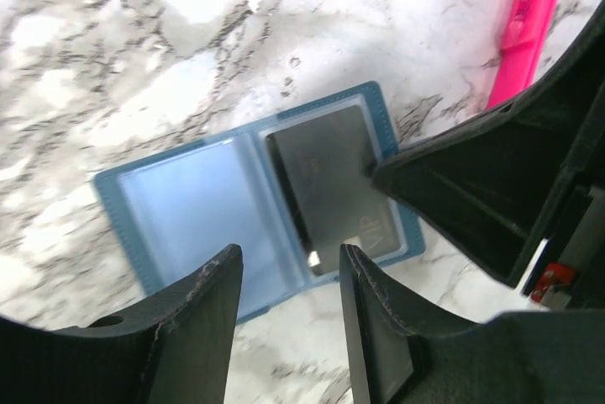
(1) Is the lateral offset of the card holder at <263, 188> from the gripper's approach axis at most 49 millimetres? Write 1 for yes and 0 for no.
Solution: 1
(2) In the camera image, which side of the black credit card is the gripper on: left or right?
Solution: left
